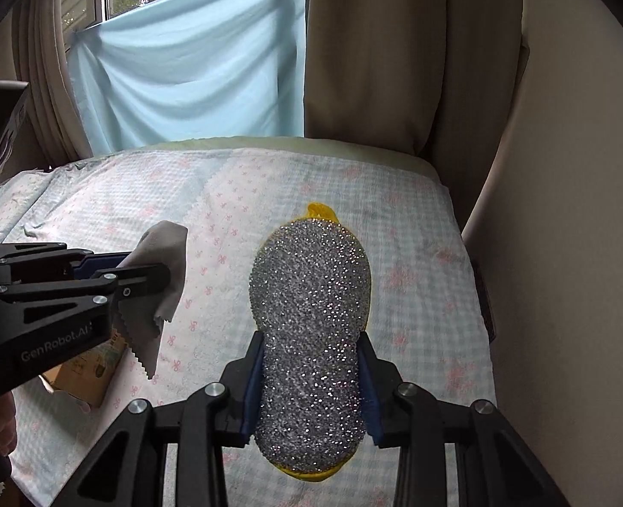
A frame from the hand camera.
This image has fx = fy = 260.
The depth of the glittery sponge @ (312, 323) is 4.2 inches.
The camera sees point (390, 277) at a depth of 14.8 inches.
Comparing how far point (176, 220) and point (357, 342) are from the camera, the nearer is point (357, 342).
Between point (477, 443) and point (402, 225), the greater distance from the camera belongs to point (402, 225).
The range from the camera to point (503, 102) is 17.9 inches.
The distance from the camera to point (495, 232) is 22.4 inches.
